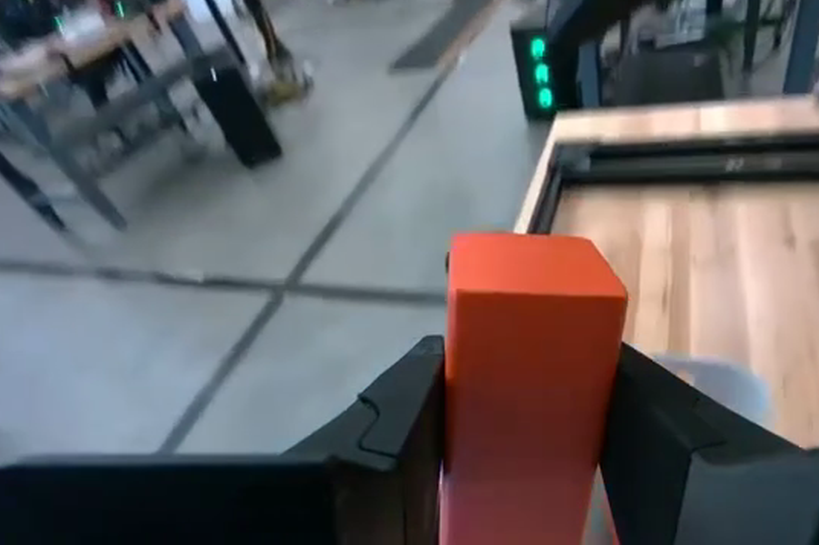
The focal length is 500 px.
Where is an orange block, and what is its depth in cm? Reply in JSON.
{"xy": [538, 299], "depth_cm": 8.1}
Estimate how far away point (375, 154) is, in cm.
268.8
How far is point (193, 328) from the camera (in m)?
1.96
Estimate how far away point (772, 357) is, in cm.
37.6
